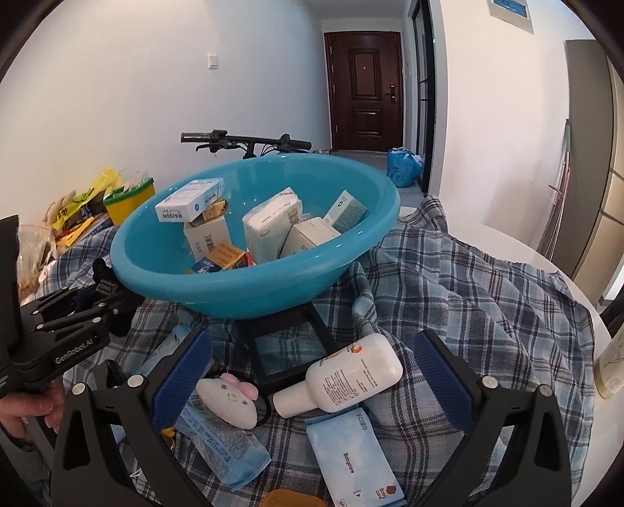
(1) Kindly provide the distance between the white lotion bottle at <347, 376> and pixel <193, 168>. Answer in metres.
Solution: Best guess: 1.220 metres.
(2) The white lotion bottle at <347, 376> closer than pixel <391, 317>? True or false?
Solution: true
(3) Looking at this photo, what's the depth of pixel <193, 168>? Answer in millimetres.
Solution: It's roughly 1042 millimetres from the lens.
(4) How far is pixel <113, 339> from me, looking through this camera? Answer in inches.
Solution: Approximately 7.9 inches.
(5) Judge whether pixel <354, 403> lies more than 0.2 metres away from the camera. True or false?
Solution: false
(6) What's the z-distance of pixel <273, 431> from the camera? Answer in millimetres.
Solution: 141 millimetres.
